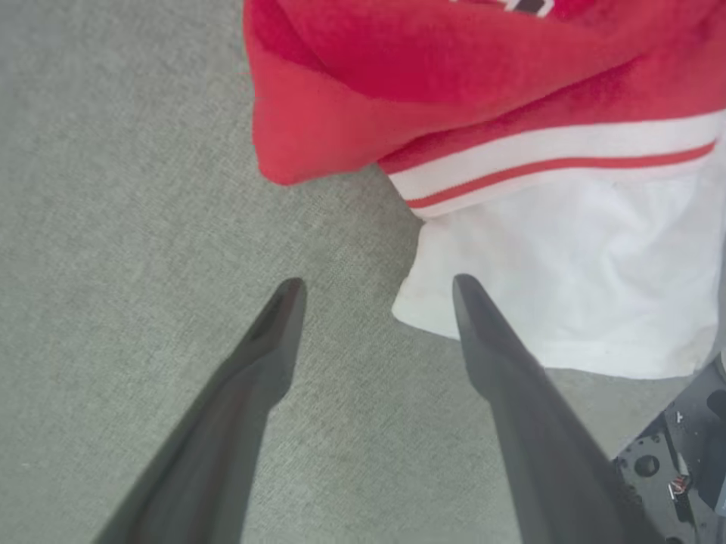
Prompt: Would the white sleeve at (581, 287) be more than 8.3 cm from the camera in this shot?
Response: Yes

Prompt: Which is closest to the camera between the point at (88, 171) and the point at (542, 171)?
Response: The point at (542, 171).

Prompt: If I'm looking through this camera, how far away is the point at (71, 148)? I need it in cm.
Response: I'd say 16.4 cm.

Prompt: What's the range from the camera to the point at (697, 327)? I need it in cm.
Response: It's roughly 12.2 cm from the lens.

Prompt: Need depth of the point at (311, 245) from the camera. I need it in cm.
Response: Looks like 15.0 cm.

